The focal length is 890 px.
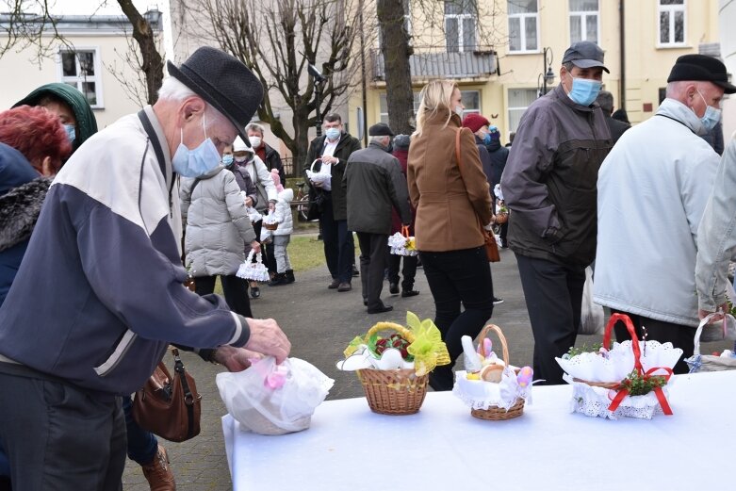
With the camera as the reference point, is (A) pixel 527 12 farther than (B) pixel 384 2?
Yes

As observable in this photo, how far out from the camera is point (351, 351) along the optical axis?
11.1 ft

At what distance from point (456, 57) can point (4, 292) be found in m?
31.9

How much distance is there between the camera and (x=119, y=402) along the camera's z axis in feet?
9.38

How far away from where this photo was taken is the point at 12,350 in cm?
249

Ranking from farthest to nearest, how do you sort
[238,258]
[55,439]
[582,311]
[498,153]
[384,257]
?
1. [498,153]
2. [384,257]
3. [238,258]
4. [582,311]
5. [55,439]

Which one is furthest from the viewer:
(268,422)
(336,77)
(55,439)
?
(336,77)

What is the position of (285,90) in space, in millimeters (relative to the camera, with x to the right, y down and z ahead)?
(-2839, -5324, 30484)

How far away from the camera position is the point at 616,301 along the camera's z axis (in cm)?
438

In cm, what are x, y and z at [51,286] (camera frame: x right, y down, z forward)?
(-88, 11, 247)

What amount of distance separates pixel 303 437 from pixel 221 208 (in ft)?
16.3

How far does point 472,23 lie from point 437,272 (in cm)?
2640

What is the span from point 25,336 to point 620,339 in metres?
3.15

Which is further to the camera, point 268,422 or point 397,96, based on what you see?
point 397,96

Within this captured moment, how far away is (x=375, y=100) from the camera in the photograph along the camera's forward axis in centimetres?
3406

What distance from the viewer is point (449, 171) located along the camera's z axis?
576 centimetres

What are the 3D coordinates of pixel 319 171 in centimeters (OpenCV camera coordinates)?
(-61, -93, 1127)

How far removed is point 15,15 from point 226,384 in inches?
486

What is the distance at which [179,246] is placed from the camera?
273 cm

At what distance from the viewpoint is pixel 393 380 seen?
312 centimetres

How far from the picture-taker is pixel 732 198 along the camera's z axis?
370 cm

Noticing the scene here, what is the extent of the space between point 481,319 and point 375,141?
14.9 ft
